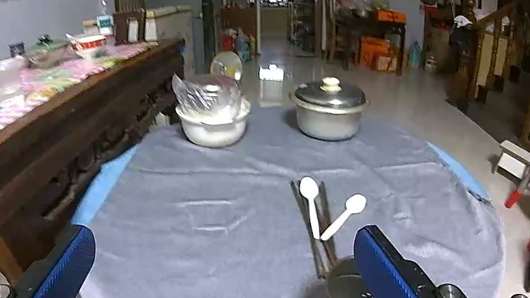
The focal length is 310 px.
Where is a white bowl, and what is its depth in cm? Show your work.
Position in the image: (212, 136)
Endpoints: (183, 129), (246, 120)
Size in the image = √((246 - 183)² + (129 - 120)²) = 64 px
True size ≈ 15.2 cm
Depth = focal length × true size / size in the image = 310 × 15.2 / 64 = 73.6 cm
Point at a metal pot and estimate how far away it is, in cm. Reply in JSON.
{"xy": [331, 106], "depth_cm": 70.9}
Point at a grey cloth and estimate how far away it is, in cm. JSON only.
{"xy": [201, 291], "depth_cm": 37.8}
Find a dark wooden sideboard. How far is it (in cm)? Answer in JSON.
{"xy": [5, 192], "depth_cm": 36.7}
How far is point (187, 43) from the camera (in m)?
2.68
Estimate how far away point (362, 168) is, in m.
0.63
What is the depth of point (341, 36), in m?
4.23
